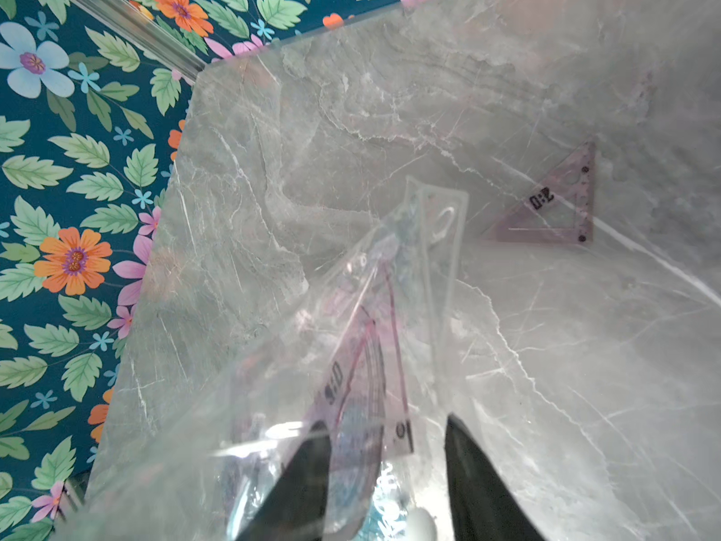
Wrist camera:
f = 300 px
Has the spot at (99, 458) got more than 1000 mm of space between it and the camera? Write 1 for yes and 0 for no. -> 0
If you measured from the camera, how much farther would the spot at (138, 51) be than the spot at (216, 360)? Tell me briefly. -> Just about 149 mm.
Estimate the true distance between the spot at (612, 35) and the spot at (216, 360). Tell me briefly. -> Roughly 511 mm.
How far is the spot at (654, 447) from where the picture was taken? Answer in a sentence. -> Its depth is about 174 mm.
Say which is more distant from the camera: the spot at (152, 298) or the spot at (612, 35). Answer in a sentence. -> The spot at (152, 298) is the more distant one.
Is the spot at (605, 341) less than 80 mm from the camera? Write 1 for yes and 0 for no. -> 0
